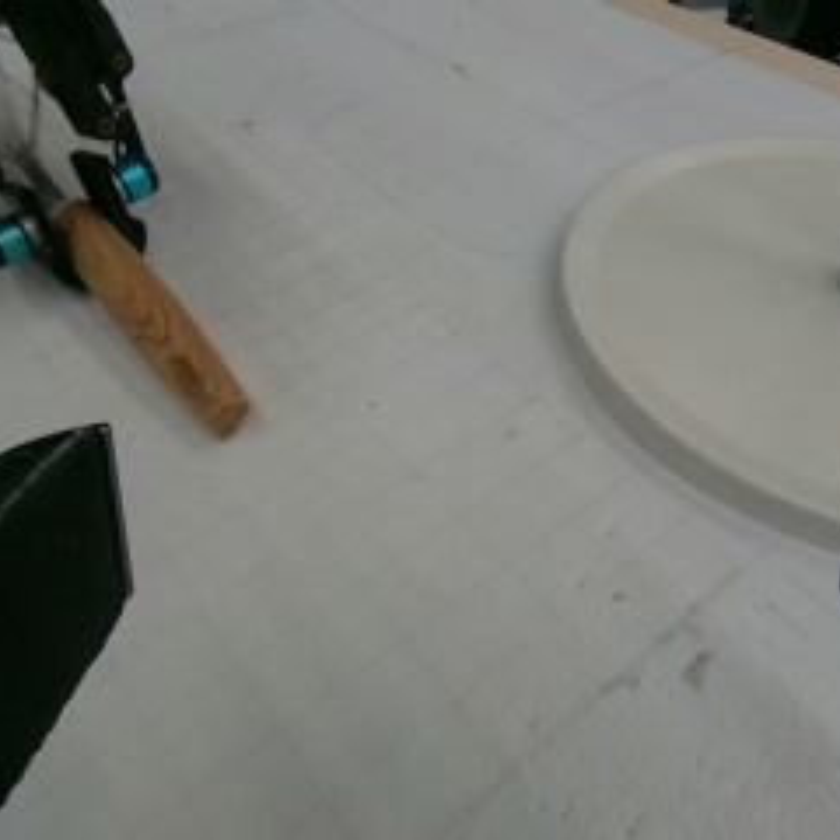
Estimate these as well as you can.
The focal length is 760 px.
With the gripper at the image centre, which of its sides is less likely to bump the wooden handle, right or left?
right
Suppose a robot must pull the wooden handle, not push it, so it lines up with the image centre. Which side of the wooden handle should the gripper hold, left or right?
right
